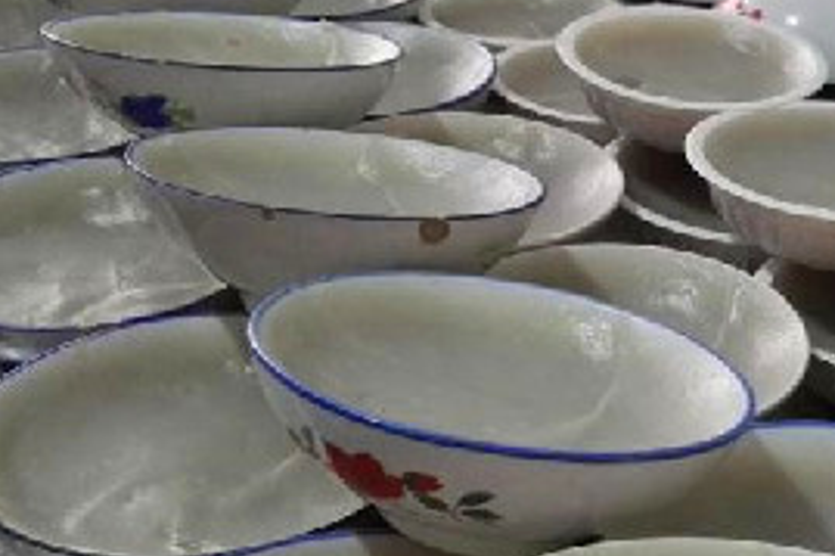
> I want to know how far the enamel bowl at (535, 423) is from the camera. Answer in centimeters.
93.8
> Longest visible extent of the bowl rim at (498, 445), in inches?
7.0
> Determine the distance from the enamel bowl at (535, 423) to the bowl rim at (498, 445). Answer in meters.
0.109
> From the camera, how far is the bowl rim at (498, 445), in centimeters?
82.9
